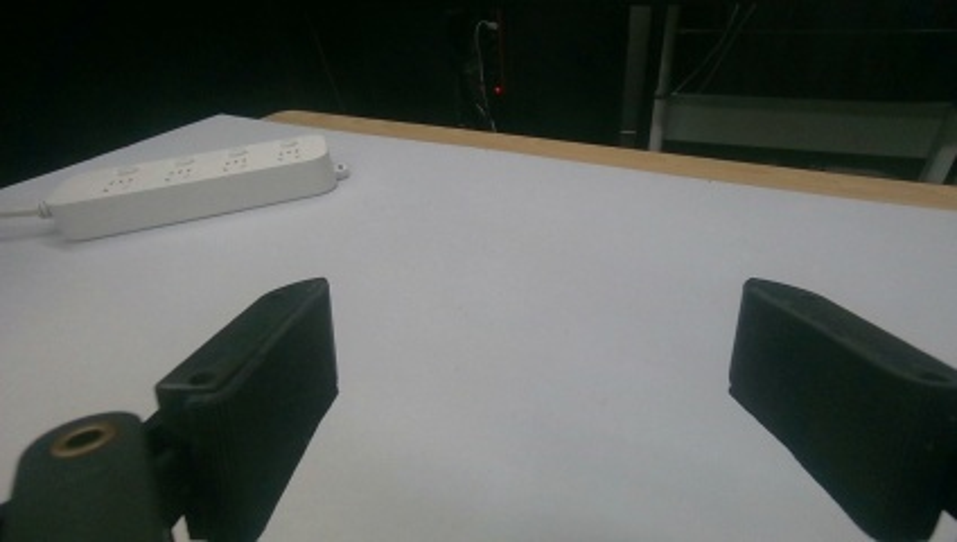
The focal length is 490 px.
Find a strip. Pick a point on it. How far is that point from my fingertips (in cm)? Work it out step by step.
Where the fingertips would meet: pixel (516, 299), depth ≈ 11.2 cm
Strip: pixel (186, 179), depth ≈ 37.5 cm
Ahead = object depth - fingertip depth = 37.5 - 11.2 = 26.3 cm
Right of the fingertips ≈ -23.3 cm
Down from the fingertips ≈ -7.7 cm
Straight-line distance = sqrt(ahead^2 + right^2 + down^2) = sqrt(26.3^2 + (-23.3)^2 + (-7.7)^2) = 36.0 cm
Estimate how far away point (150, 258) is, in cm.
33.7
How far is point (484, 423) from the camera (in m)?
0.203
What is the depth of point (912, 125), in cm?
142.8
